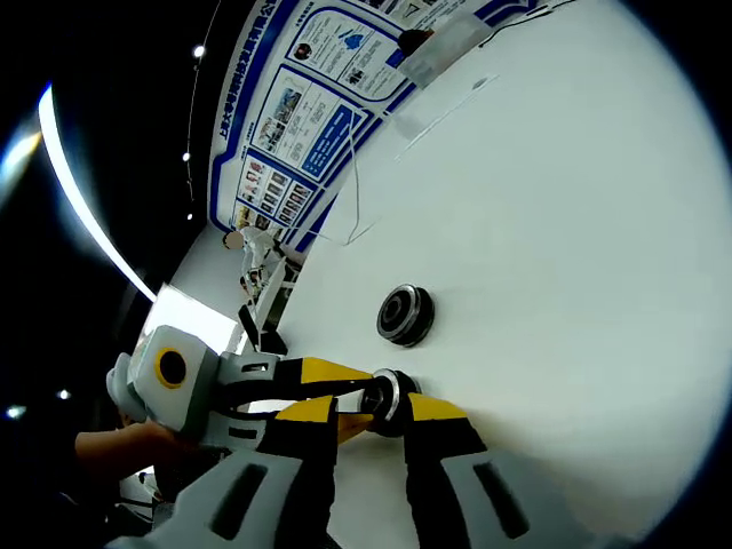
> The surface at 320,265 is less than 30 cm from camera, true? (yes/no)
No.
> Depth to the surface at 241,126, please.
207 cm.
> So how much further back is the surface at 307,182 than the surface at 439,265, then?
256 cm.
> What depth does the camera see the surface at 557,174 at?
11 cm.
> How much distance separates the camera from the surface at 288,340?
47 cm.
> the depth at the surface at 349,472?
14 cm.
